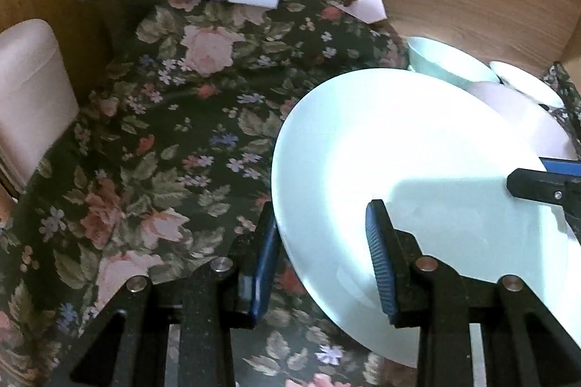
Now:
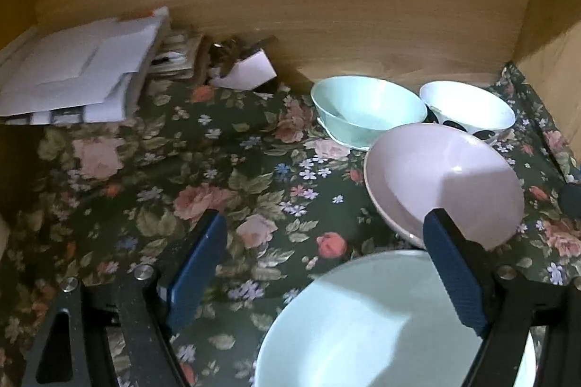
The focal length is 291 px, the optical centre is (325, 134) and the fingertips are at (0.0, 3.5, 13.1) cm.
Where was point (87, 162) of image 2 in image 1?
[193, 52]
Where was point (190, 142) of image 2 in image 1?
[306, 55]
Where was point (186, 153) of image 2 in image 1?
[292, 68]
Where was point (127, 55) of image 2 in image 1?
out of view
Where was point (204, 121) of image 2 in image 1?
[326, 38]
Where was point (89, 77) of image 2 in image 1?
out of view
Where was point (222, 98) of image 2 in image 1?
[346, 22]
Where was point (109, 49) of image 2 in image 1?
out of view
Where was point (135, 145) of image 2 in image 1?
[254, 44]
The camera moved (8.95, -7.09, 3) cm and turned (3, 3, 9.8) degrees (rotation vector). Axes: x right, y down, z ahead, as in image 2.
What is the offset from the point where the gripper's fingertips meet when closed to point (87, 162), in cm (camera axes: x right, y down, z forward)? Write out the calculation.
In image 1: (193, 52)
Lens distortion: too large to triangulate
Depth: about 22.0 cm
Right of the camera: about -24.1 cm
Down from the camera: about 2.8 cm
From the fingertips = (right, down, depth) - fingertips = (-24.1, 2.8, 22.0) - (0.0, 3.5, 13.1) = (-24.1, -0.7, 8.9) cm
Would the fingertips close on that exact spot? no
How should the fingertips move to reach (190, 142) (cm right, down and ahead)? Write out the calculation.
In image 1: (306, 55)
Lens distortion: too large to triangulate
Depth: about 27.5 cm
Right of the camera: about -13.8 cm
Down from the camera: about 0.8 cm
From the fingertips = (right, down, depth) - fingertips = (-13.8, 0.8, 27.5) - (0.0, 3.5, 13.1) = (-13.8, -2.7, 14.4) cm
Would the fingertips close on that exact spot? no
